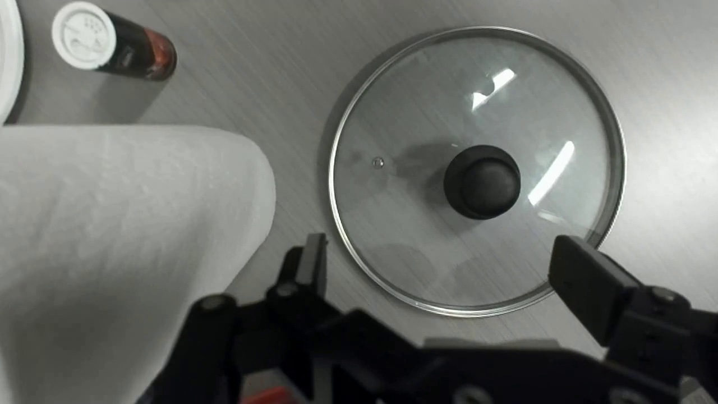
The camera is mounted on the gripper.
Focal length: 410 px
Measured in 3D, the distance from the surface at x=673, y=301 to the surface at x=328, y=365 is 4 in.
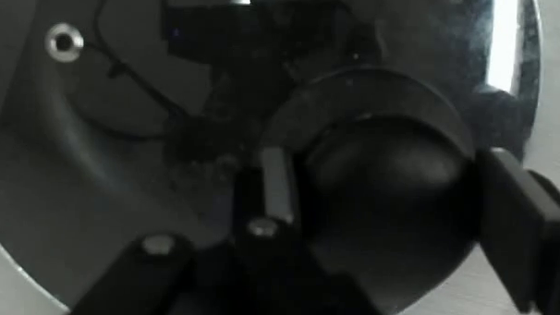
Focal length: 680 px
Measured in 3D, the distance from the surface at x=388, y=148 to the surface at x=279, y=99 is 2 in.
